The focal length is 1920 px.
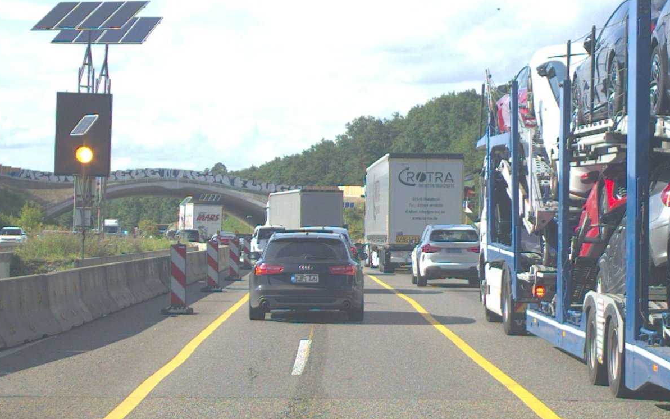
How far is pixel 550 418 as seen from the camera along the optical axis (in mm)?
15408

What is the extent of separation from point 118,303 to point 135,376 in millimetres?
12438

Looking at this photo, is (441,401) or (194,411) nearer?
(194,411)

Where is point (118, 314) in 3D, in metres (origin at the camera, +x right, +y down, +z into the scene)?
(-3.48, 1.68, 30.92)

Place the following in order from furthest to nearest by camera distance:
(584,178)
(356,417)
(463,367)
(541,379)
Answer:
(584,178) > (463,367) > (541,379) > (356,417)

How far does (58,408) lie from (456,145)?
4881cm

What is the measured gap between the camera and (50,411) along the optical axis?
15.5 meters

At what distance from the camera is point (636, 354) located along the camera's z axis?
1709 cm

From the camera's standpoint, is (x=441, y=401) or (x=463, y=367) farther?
(x=463, y=367)

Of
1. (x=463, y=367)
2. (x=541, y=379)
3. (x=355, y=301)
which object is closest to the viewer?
(x=541, y=379)

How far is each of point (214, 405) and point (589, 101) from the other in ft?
21.2

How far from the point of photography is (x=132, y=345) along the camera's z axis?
78.9 feet

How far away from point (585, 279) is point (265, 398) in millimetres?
9420

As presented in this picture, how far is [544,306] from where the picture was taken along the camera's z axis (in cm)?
2647

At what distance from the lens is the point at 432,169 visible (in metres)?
64.4

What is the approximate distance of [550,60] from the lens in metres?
26.6

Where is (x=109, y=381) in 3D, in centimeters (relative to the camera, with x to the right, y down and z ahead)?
(-218, 164, 1852)

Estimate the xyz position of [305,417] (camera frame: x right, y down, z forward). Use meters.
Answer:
(-0.23, 1.65, 15.29)

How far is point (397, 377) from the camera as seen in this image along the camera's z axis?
19.4m

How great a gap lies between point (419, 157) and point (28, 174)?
170ft

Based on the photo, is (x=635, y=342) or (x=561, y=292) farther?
(x=561, y=292)

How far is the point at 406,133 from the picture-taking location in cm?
6433

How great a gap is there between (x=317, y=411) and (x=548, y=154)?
10488 mm
